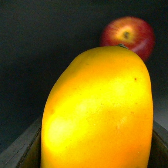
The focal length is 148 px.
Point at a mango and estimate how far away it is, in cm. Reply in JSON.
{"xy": [98, 101], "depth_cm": 6.5}
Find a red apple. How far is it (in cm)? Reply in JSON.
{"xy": [127, 35], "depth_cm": 21.3}
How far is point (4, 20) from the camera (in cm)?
35.7
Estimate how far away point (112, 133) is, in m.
0.063
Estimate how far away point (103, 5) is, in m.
0.307
